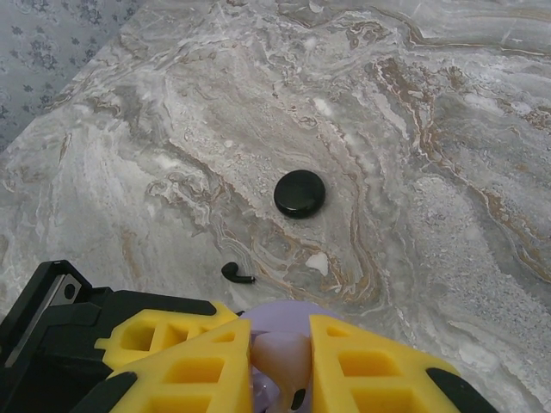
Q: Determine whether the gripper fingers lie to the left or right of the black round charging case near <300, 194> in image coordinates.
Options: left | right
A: left
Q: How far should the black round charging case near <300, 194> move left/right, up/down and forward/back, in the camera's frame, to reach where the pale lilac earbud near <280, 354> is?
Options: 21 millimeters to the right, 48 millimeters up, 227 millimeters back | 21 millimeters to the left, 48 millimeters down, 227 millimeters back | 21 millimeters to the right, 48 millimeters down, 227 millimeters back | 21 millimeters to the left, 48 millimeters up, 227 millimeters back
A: 21 millimeters to the left, 48 millimeters down, 227 millimeters back
